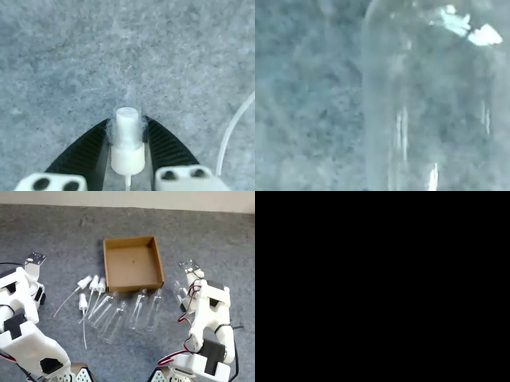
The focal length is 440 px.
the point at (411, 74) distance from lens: 0.12 metres
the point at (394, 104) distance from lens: 0.12 metres
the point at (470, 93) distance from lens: 0.12 metres
